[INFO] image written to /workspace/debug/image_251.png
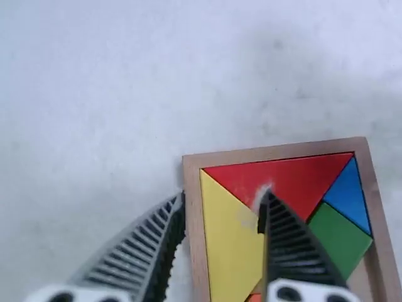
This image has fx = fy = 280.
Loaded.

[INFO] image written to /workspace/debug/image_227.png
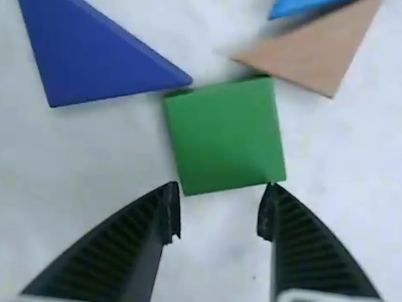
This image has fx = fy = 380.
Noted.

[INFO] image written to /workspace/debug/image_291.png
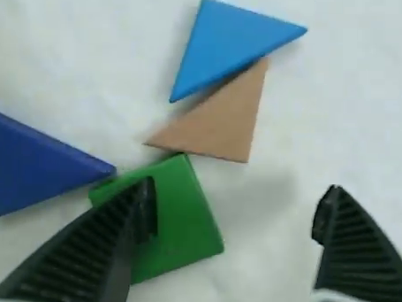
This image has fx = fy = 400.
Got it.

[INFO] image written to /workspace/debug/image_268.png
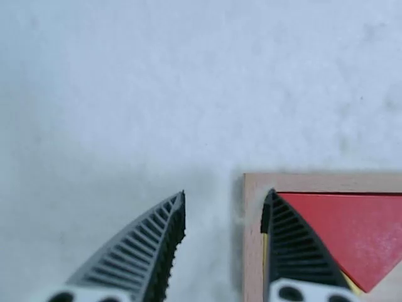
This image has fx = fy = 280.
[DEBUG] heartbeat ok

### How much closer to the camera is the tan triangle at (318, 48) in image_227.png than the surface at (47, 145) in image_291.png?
22 millimeters

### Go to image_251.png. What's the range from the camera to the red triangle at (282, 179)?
around 173 millimeters

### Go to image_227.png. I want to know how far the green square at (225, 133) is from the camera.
around 122 millimeters

